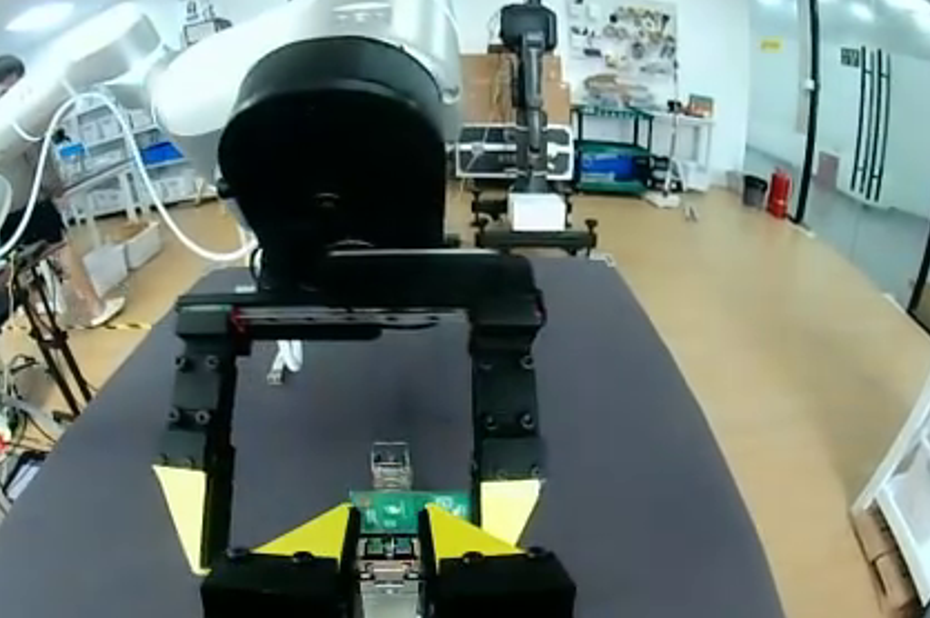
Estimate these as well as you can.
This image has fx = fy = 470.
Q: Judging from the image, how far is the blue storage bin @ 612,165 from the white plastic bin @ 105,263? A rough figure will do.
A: 3.82 m
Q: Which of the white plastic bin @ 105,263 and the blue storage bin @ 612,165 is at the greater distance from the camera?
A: the blue storage bin
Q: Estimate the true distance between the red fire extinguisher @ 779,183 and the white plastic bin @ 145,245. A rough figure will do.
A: 5.19 m
